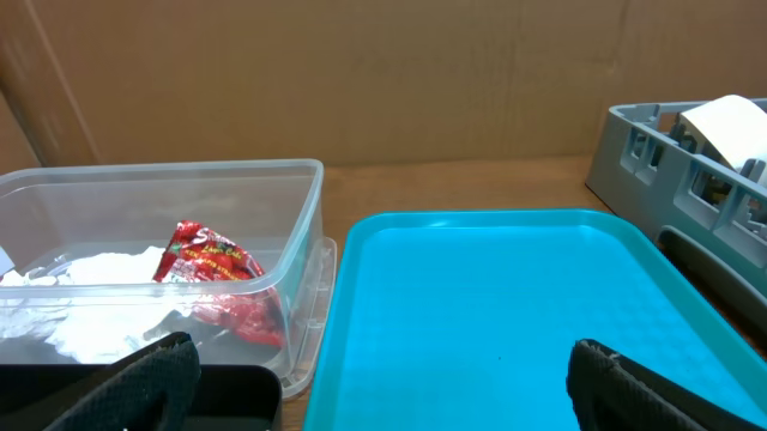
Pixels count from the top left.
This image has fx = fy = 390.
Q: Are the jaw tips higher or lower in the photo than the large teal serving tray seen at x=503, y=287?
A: lower
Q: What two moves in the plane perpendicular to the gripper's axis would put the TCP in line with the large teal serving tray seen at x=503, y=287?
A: right: 4.3 inches, down: 5.6 inches
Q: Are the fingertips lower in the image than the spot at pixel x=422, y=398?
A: no
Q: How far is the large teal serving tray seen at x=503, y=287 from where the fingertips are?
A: 11.1 inches
